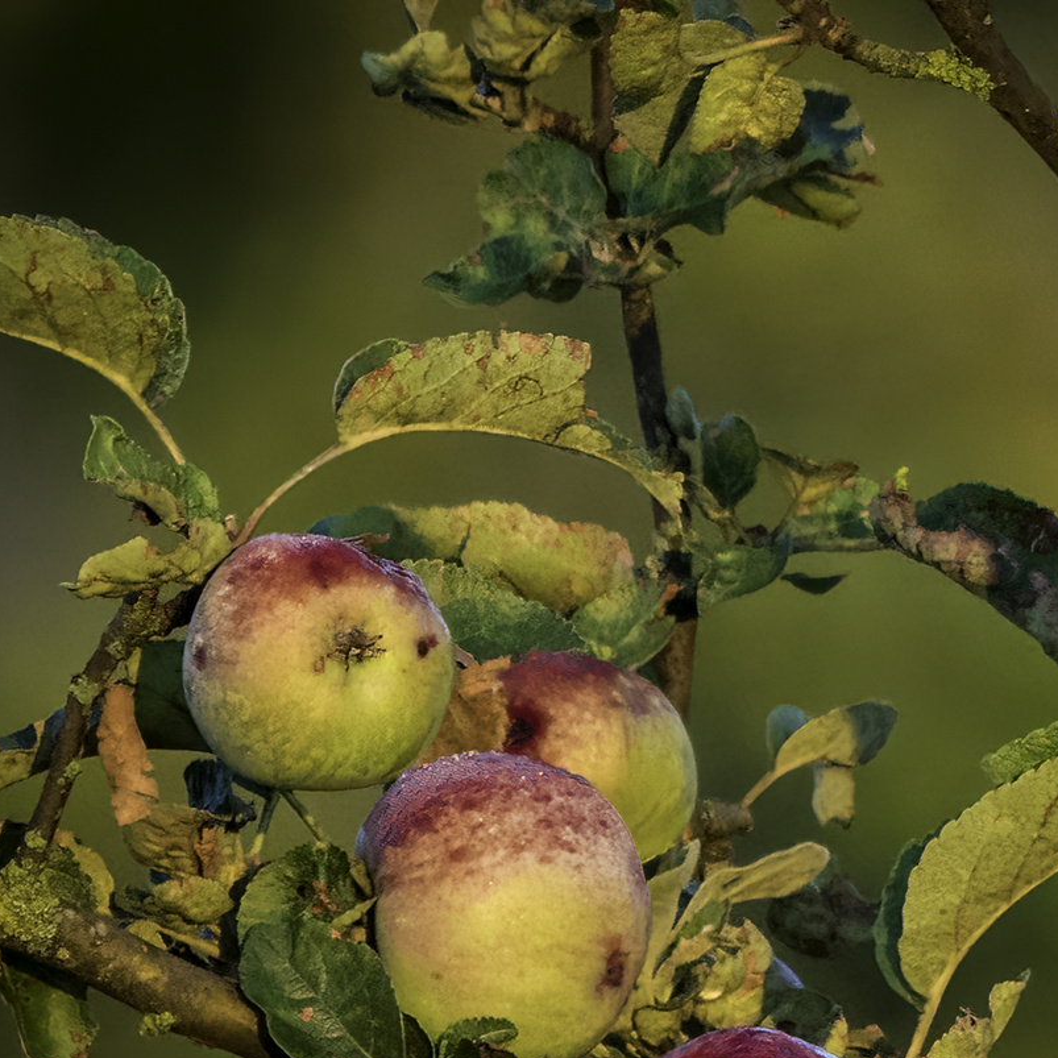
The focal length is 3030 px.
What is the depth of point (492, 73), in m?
0.79
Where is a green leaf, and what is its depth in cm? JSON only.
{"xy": [29, 289], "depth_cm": 66.2}
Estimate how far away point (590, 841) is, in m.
0.65
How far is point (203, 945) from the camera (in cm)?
66.2
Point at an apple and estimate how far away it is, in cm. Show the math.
Location: (506, 900)
Opposite edges: (411, 772), (601, 1038)
Apparent span = √((601 − 411)² + (1038 − 772)²) = 327 px
Physical span ≈ 6.9 cm
Distance = focal length × physical span ÷ apparent span = 3030 × 6.9 ÷ 327 = 63.9 cm
